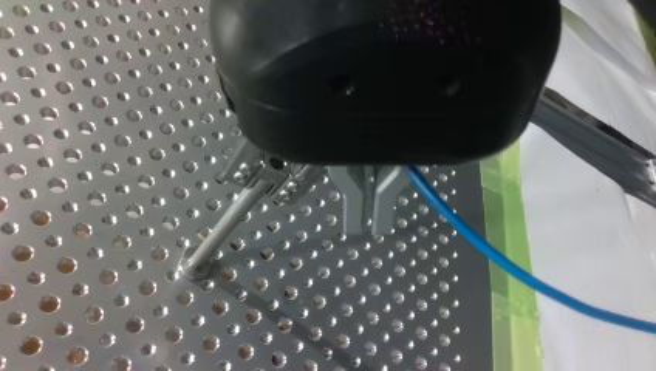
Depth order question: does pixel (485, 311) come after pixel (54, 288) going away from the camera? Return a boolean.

True

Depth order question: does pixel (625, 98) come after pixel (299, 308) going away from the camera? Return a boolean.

True

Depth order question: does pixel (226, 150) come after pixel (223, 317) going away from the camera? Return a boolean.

True

